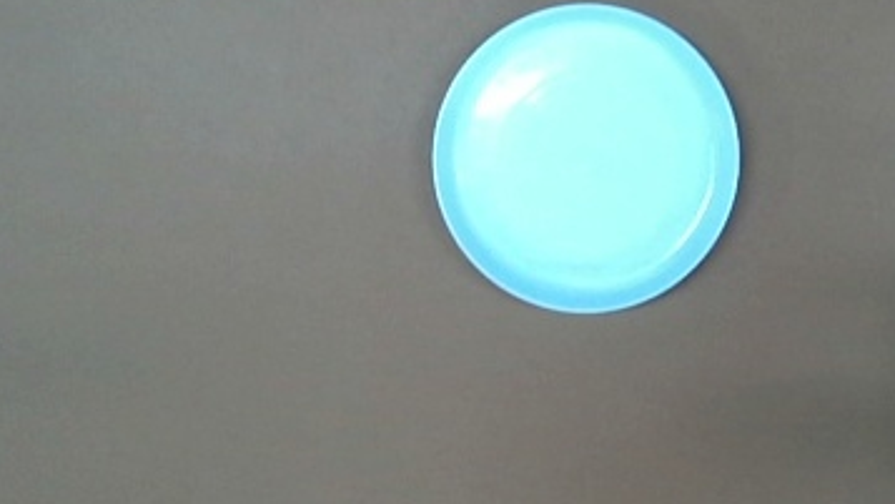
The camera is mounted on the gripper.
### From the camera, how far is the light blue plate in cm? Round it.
60 cm.

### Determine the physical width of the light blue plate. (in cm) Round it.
18 cm or so.

